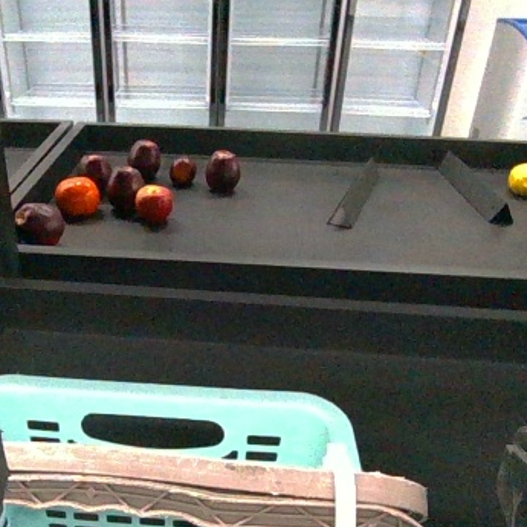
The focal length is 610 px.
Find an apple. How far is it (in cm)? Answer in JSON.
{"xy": [155, 202], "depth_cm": 119.9}
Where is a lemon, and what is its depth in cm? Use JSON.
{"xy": [524, 176], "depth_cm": 135.0}
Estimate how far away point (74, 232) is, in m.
1.190
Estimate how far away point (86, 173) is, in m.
1.324
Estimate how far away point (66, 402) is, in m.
0.479
